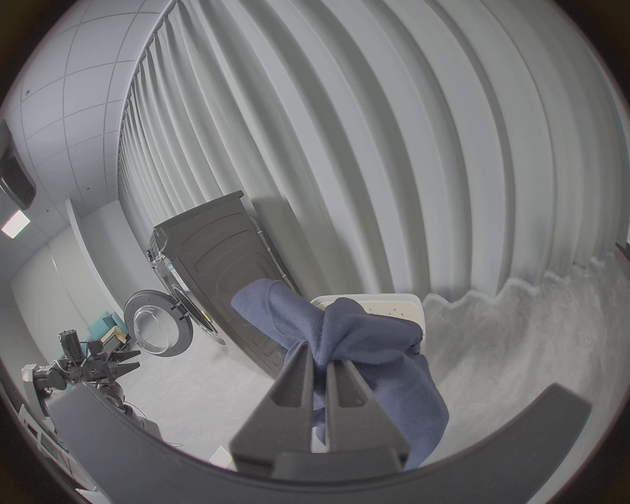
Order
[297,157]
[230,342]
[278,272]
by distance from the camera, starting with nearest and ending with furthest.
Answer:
[230,342]
[297,157]
[278,272]

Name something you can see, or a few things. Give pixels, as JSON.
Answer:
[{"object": "blue garment", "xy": [368, 342]}]

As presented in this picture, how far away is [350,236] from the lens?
75.1 centimetres

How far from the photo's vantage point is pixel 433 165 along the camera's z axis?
47.5 cm

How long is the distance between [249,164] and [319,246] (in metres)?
0.548

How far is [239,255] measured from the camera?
0.668 m

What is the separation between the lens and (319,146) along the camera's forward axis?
1.905ft

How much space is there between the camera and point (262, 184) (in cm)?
81.5

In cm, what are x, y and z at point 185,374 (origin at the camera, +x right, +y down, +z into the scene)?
(-99.3, 93.9, 92.1)

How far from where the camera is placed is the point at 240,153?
0.743 metres

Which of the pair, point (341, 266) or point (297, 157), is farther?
point (341, 266)

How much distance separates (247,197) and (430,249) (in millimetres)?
908

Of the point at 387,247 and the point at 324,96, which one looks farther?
the point at 387,247

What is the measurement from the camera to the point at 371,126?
474 mm

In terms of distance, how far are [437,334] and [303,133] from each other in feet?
3.388

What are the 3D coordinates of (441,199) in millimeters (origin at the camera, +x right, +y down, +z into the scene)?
(449, -187, 517)

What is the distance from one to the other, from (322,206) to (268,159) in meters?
0.321

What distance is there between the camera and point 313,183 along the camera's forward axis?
2.475 feet
